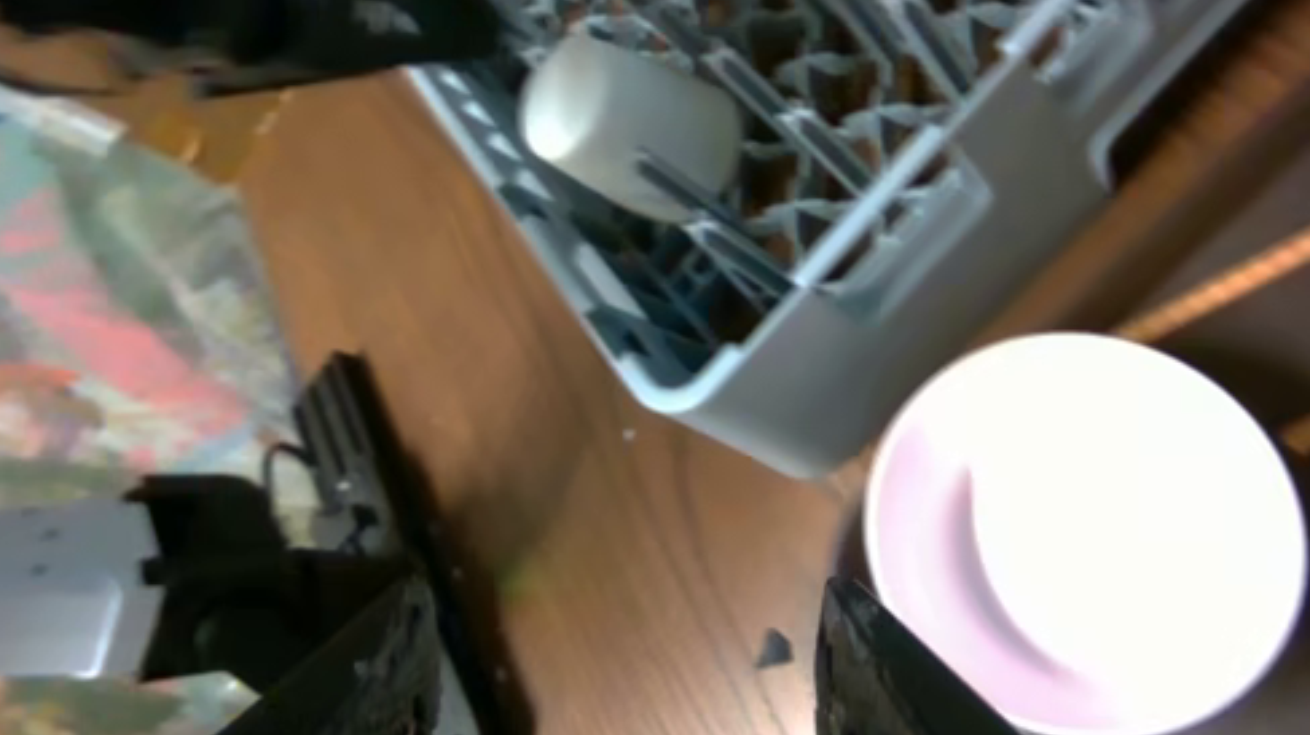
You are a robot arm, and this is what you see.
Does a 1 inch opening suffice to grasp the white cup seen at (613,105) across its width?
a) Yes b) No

b) No

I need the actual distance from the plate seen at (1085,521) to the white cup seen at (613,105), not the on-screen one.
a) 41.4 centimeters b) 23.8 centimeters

b) 23.8 centimeters

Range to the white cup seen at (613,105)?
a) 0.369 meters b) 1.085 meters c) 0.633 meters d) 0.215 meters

a) 0.369 meters

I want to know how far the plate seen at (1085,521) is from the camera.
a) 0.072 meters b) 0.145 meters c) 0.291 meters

c) 0.291 meters

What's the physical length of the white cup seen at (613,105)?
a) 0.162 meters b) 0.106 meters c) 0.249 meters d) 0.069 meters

b) 0.106 meters

